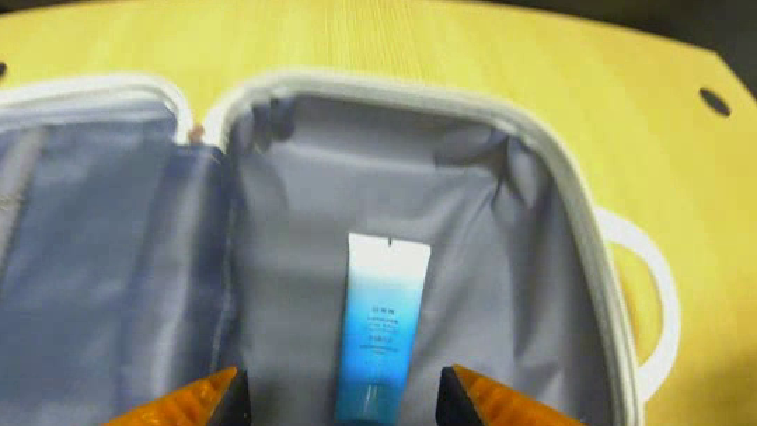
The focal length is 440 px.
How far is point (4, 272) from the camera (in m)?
0.18
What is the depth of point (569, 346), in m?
0.20
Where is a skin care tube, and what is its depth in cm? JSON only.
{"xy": [390, 262], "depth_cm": 23.4}
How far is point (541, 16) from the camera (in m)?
0.45
